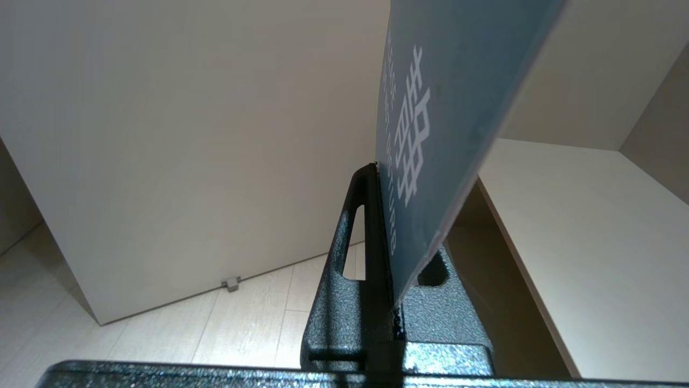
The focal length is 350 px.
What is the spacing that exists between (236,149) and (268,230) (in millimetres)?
261

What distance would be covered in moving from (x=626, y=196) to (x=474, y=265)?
404 millimetres

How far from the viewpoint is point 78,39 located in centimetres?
53.0

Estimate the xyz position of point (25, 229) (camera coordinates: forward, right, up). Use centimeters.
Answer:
(105.6, -98.7, -10.3)

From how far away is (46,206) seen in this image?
63.6 cm

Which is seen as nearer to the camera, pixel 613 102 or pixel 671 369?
pixel 671 369

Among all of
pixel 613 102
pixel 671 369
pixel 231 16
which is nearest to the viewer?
pixel 671 369

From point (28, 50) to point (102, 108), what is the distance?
0.381 feet

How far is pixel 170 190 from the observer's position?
2.417 feet

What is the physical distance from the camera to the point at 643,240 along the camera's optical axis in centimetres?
64.4

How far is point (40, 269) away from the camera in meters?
0.970

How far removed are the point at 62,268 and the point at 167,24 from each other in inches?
31.97

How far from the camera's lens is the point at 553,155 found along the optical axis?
88.3 cm

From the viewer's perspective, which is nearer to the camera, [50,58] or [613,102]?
[50,58]

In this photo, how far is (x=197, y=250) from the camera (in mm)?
855

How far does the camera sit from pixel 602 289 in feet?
1.789

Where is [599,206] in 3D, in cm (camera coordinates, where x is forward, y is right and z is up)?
(72.0, 52.9, -2.1)

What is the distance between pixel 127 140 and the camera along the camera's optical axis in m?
0.642

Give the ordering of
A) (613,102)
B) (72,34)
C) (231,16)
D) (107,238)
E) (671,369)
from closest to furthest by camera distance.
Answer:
(671,369) → (72,34) → (231,16) → (107,238) → (613,102)

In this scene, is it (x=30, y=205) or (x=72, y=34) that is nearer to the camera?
(x=72, y=34)

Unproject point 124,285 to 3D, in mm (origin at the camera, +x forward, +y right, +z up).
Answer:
(814, -526, -212)

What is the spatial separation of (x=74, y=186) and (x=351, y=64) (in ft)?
1.971

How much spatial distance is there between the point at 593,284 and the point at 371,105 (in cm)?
57.2
